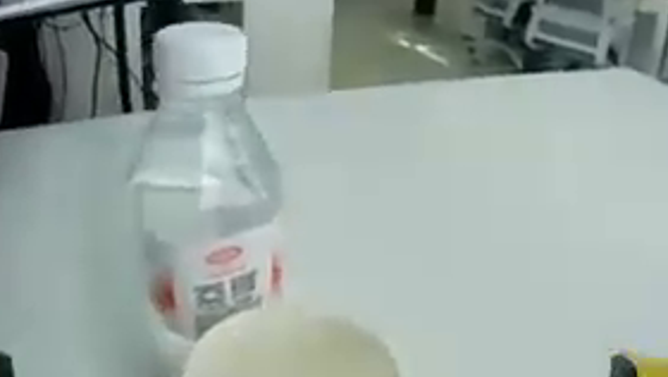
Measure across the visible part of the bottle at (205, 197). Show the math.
Real span ~ 5.3 cm
Edge pixels: (137, 206), (281, 188)
Span in the image = sqrt((281 - 137)**2 + (206 - 188)**2) = 145 px
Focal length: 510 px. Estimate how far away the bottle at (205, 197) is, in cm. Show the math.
Depth = focal length * real span / span in the image = 510 * 5.3 / 145 = 18.6 cm
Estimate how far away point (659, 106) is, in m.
0.689
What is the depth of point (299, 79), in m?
2.131
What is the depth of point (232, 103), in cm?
17.1
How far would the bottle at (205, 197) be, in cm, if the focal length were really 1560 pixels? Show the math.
Depth = focal length * real span / span in the image = 1560 * 5.3 / 145 = 57.0 cm
